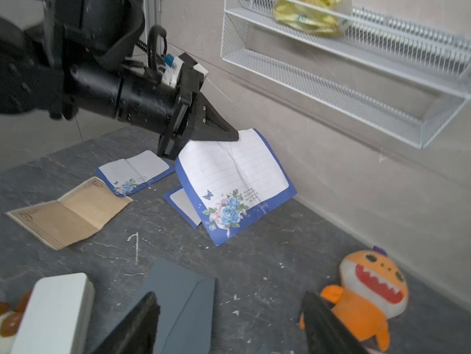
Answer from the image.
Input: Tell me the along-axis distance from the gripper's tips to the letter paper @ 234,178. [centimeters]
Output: 18.0 cm or so.
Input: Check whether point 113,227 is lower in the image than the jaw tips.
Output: No.
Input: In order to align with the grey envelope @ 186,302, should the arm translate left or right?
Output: My answer: left.
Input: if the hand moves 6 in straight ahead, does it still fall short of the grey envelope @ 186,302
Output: Yes
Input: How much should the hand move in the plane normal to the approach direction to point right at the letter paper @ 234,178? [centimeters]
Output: Move 0.2 cm left and 3.2 cm down.
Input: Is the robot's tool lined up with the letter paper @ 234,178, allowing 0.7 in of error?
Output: No
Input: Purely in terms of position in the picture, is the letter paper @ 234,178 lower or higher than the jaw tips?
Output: The letter paper @ 234,178 is higher in the picture.
